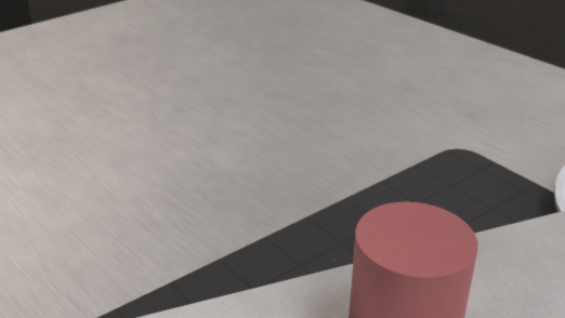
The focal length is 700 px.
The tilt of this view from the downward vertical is 58 degrees.
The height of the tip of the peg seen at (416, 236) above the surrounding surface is 32 mm.
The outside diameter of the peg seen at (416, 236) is 30 mm.
